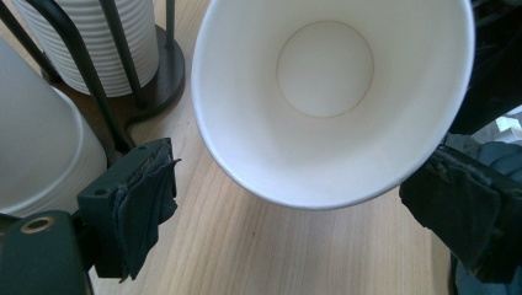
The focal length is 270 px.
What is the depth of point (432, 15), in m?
0.07
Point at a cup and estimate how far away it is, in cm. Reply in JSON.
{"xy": [325, 92], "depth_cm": 10.9}
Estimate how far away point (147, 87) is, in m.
0.22
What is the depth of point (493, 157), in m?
0.29
